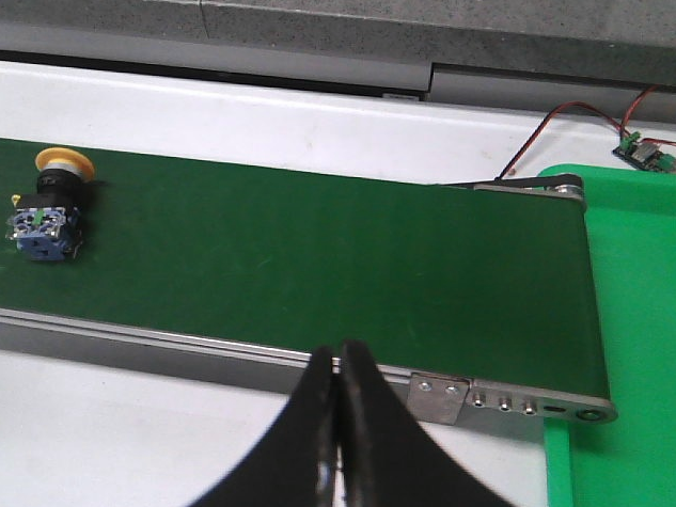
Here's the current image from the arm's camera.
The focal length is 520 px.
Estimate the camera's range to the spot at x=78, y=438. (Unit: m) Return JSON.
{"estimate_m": 0.351}
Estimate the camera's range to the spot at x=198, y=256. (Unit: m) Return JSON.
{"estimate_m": 0.352}
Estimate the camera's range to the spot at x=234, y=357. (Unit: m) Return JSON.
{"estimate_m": 0.319}
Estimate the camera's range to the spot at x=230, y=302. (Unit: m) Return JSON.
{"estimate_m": 0.331}
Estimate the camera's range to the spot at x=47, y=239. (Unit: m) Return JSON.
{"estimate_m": 0.334}
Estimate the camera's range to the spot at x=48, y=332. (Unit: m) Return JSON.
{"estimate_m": 0.338}
